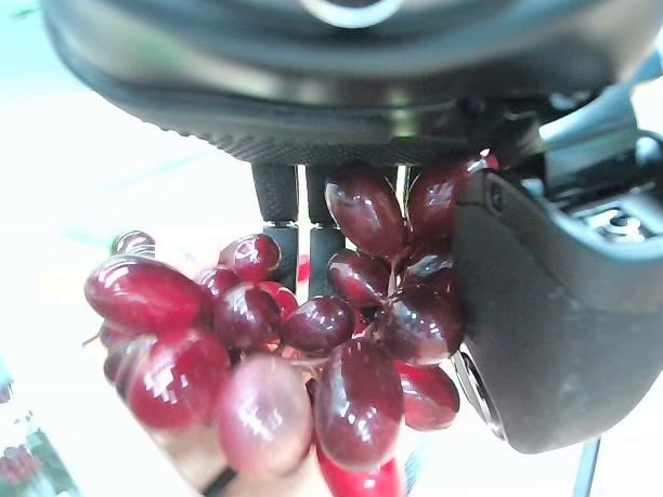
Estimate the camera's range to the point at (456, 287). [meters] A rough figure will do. ~0.07 m
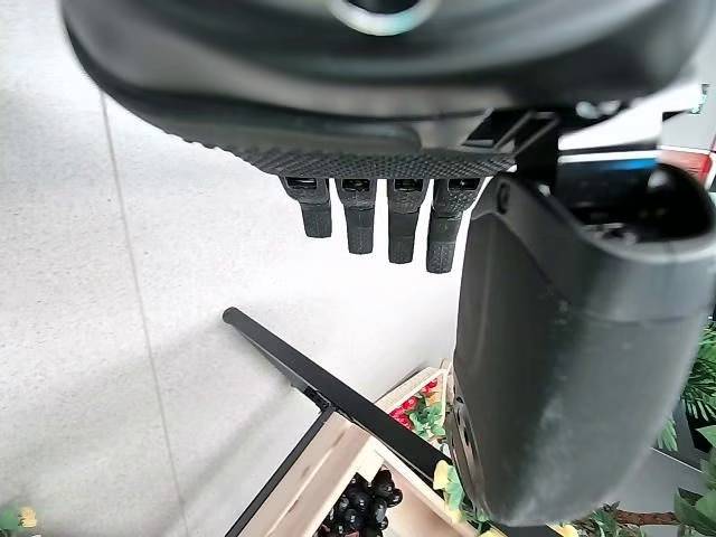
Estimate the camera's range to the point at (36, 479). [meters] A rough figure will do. ~0.45 m
